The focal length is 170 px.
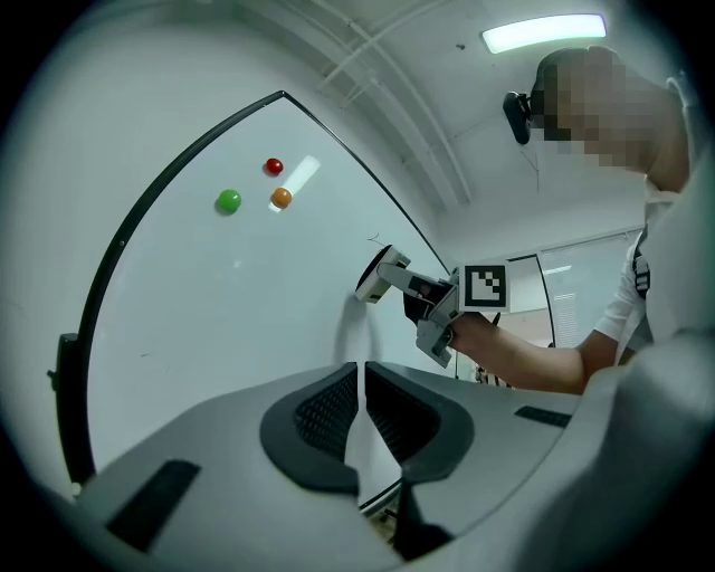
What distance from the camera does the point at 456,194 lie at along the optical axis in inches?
90.47

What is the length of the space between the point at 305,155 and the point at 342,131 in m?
1.264

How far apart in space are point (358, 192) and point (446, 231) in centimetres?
252.2

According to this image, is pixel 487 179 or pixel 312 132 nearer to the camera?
pixel 312 132

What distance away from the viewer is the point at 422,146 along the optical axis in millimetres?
1642

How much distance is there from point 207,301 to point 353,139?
5.369 feet

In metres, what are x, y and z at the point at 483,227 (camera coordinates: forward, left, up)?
(2.106, -1.752, 0.800)

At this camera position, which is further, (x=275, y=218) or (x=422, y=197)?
(x=422, y=197)

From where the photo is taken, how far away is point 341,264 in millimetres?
313

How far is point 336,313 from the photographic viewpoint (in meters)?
0.284

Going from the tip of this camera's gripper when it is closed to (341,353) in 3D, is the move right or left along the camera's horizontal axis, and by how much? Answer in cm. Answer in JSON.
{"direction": "left", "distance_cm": 4.5}

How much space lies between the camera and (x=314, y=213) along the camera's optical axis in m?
0.285

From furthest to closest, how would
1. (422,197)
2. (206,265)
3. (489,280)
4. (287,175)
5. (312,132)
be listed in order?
1. (422,197)
2. (312,132)
3. (287,175)
4. (489,280)
5. (206,265)

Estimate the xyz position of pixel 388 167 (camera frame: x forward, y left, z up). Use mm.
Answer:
(1601, -269, 1237)

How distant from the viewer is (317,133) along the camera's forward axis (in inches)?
12.67

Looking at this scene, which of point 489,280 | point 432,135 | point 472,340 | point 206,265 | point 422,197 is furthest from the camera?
point 422,197

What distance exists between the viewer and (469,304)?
7.34 inches

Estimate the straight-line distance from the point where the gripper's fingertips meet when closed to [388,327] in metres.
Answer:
0.289

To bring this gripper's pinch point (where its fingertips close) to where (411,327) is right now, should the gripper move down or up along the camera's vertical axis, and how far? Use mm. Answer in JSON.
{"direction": "down", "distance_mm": 82}

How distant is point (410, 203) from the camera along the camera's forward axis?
6.098ft

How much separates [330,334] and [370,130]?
2148 millimetres

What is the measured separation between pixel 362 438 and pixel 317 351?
218mm

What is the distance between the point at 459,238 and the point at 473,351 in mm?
2553

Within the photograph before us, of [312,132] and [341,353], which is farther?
[312,132]

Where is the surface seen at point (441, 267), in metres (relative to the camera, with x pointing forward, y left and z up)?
(0.841, -0.414, 0.076)

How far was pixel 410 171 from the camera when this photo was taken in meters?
2.123

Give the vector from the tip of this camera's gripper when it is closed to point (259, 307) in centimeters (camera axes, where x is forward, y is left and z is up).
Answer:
(8.3, 13.8, 2.1)
